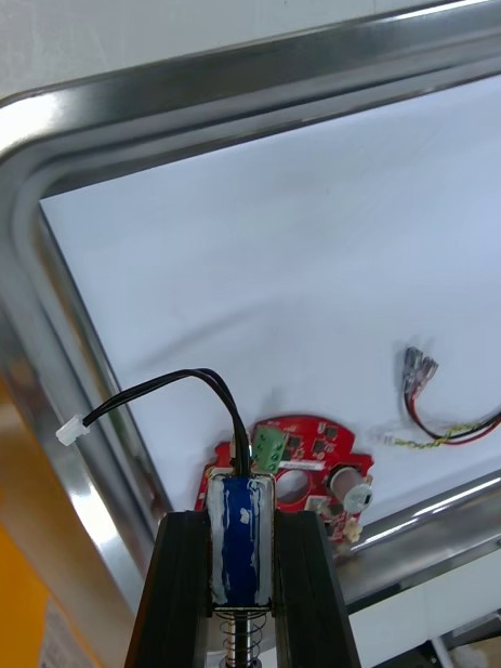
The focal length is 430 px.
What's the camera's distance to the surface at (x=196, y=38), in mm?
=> 134 mm
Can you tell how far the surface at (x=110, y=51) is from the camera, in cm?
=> 13.0 cm
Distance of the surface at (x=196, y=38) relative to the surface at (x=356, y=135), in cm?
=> 6.6 cm
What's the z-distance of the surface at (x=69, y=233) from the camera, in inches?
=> 5.7 in
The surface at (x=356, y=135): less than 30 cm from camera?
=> Yes
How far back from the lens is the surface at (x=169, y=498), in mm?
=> 199 mm
